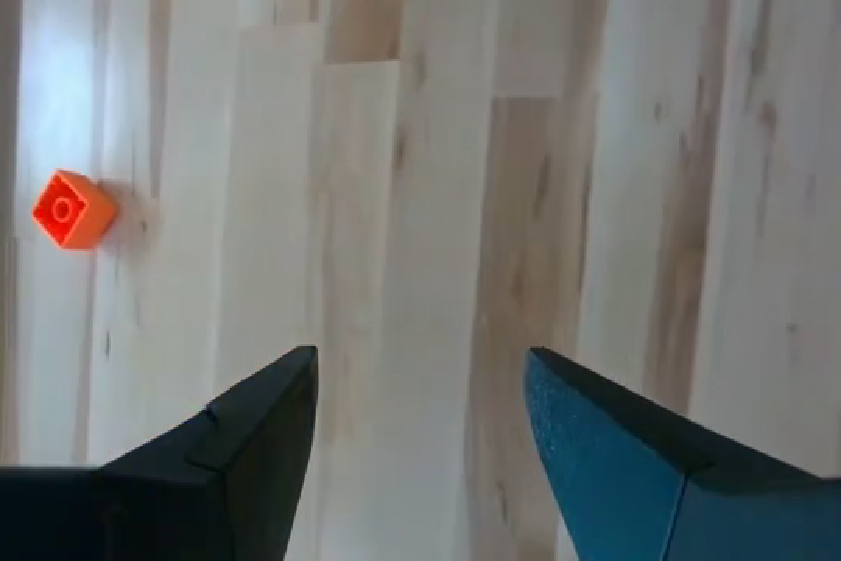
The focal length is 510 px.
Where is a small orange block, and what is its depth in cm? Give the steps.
Position in the image: (73, 212)
Endpoints: (52, 235), (94, 186)
Apparent size = sqrt((94 - 52)**2 + (235 - 186)**2) = 65 px
Real size ~ 3.6 cm
Depth = focal length * real size / apparent size = 510 * 3.6 / 65 = 28.2 cm
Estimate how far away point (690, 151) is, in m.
0.19
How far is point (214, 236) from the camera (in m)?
0.26
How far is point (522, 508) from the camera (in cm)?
21.5
